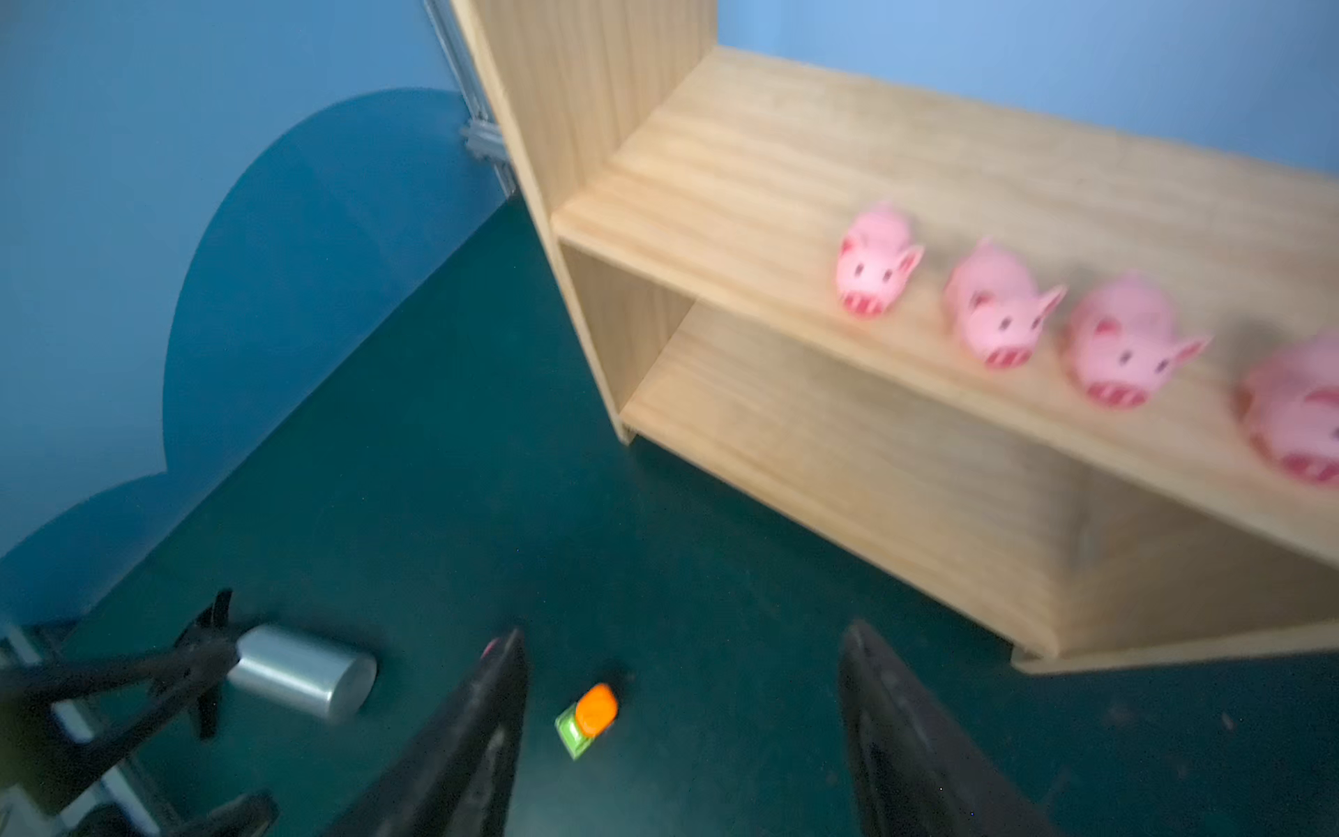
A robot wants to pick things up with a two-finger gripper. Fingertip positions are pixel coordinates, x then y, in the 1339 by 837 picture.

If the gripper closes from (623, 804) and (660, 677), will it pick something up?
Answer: No

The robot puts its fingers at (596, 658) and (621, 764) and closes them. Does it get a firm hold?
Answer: Yes

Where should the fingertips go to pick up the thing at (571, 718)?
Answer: [[578, 688], [605, 752]]

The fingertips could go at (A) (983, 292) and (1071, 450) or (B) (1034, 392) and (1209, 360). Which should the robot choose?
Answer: B

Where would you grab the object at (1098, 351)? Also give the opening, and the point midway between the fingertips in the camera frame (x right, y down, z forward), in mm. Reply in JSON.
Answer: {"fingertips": [[1066, 271], [1173, 448]], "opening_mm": 79, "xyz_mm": [172, -12, 183]}

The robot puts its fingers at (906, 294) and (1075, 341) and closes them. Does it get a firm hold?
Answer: No

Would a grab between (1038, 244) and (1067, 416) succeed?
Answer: No

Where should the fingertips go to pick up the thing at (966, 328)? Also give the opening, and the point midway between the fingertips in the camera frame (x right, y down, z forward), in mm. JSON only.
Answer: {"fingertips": [[971, 237], [990, 404]], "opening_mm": 85, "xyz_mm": [129, -29, 197]}

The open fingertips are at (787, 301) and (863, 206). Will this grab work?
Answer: No

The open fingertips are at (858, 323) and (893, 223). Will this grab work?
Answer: Yes

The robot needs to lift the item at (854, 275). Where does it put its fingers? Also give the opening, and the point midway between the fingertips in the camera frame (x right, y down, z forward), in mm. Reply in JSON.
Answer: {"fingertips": [[819, 252], [933, 288]], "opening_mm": 52, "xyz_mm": [92, -49, 214]}

